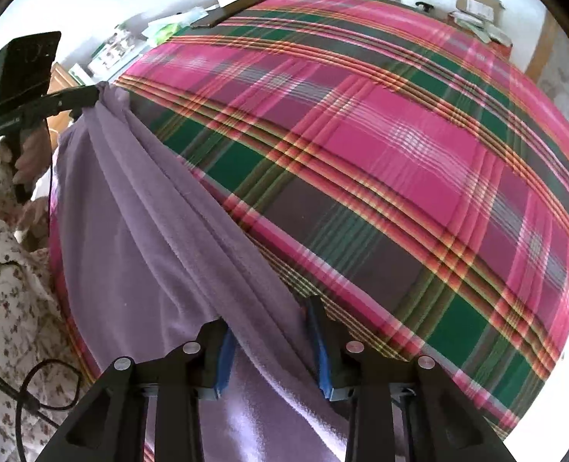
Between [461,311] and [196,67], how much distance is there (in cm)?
38.2

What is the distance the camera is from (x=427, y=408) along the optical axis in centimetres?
4.8

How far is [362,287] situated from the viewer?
13.7 cm

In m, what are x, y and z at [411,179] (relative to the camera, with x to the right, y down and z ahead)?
(0.090, -0.037, 0.149)

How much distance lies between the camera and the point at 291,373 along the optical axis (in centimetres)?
10.2

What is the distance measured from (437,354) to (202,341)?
138 millimetres

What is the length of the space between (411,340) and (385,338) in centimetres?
1.8

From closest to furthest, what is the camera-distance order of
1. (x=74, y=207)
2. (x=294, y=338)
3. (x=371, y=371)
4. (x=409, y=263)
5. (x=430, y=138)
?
(x=371, y=371) → (x=294, y=338) → (x=409, y=263) → (x=430, y=138) → (x=74, y=207)

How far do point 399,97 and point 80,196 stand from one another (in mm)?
342

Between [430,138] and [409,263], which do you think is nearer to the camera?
[409,263]

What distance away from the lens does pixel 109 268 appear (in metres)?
0.163

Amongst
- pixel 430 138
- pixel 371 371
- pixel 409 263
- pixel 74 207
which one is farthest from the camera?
pixel 74 207

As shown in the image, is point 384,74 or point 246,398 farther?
point 384,74

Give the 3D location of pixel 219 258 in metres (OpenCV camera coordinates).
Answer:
(-0.035, 0.015, 0.124)

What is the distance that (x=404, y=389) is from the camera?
65 millimetres

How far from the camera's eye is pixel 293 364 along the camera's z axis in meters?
0.104

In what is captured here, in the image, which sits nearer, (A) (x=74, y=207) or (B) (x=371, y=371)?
(B) (x=371, y=371)

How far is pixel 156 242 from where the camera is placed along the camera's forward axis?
15.1 centimetres

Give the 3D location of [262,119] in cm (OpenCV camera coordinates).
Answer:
(-1.8, -9.7, 19.0)

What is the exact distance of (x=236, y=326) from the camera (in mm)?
103

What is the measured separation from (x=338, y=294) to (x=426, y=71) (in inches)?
10.16

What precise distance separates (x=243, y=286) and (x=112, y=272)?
13.3 cm

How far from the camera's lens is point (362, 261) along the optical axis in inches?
5.59
